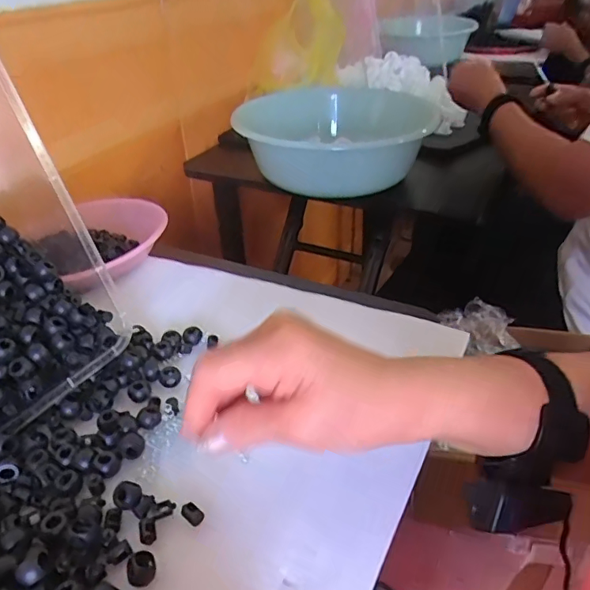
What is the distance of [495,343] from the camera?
2.285 ft

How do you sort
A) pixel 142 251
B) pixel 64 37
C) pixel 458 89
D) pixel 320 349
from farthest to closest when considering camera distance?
pixel 458 89 → pixel 64 37 → pixel 142 251 → pixel 320 349

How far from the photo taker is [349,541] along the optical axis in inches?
11.97

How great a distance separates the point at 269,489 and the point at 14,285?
0.267 metres

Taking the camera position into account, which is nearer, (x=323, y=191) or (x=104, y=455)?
(x=104, y=455)

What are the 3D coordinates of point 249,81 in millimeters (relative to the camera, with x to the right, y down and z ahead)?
(-83, -390, 927)

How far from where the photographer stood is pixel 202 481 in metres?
0.332

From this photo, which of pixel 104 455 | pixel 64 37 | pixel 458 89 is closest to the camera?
pixel 104 455

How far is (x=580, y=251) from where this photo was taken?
82.1 cm

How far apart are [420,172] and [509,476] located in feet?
1.991

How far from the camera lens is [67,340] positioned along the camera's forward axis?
1.324 ft

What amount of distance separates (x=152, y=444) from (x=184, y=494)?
0.170 feet

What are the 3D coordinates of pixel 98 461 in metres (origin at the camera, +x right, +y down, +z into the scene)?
(-0.133, 0.113, 0.344)

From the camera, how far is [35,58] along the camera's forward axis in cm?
71.8

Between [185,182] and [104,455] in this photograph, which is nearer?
[104,455]

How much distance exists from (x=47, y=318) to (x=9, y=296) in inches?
1.44

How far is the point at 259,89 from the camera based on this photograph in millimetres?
927

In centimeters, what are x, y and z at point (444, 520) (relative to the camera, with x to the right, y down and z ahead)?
(17.7, 26.7, 60.1)

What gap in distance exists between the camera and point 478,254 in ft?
3.082

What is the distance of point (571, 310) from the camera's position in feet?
2.591

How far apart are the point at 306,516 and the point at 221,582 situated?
6.1 centimetres

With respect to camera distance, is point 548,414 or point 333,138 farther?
point 333,138

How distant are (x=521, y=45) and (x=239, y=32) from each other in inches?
57.82
